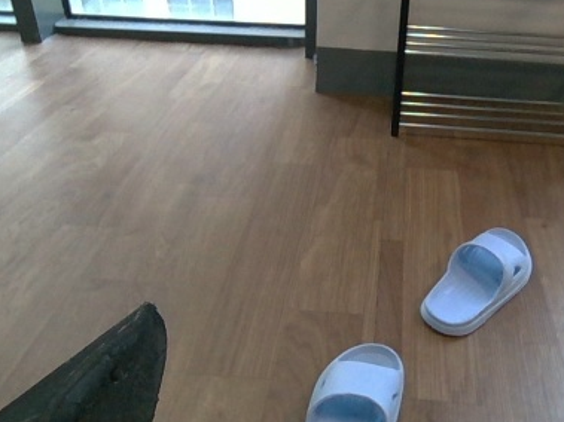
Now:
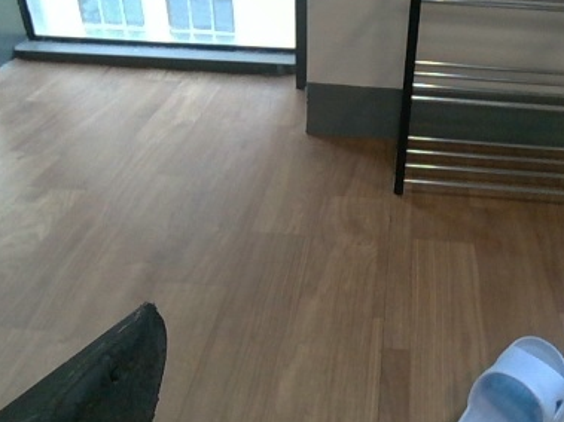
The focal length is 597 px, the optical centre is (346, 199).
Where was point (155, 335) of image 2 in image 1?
on the gripper
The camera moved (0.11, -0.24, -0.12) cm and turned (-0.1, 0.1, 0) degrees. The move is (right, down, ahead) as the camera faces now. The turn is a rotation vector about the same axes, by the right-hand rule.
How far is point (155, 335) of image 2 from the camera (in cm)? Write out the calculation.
In image 1: it moves with the camera, so can't triangulate
Depth ~ 9.5 cm
